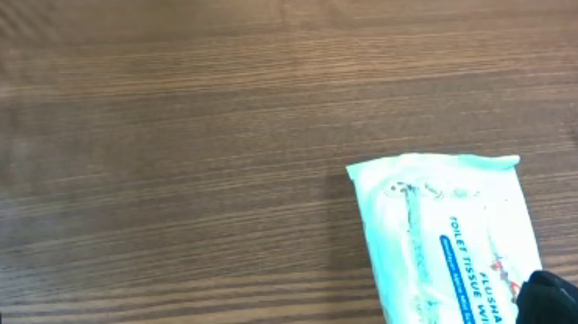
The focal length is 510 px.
What is the distance between the camera and the spot at pixel (209, 3)?
a. 25 cm
b. 35 cm
b
How much larger is the depth of the spot at pixel (217, 217) than that of the spot at pixel (415, 304)?
a. 5 cm
b. 21 cm
c. 10 cm
a
Given the spot at pixel (13, 41) and the spot at pixel (176, 295), return the one farther from the camera.
a. the spot at pixel (176, 295)
b. the spot at pixel (13, 41)
b
What is the distance between the camera and the spot at pixel (282, 235)?
a. 17 cm
b. 26 cm
b
Does the spot at pixel (11, 88) fall at a range of less than 66 cm from the camera?
a. No
b. Yes
b
how far between the spot at pixel (217, 217) and the spot at pixel (415, 304)
a. 20 cm
b. 10 cm
c. 3 cm
d. 5 cm
b
How distant is the spot at pixel (11, 88) from the spot at pixel (13, 41)?
a. 4 cm
b. 9 cm
c. 18 cm
a
The spot at pixel (282, 235) and the spot at pixel (176, 295): distance?
a. 3 cm
b. 11 cm
c. 6 cm
c
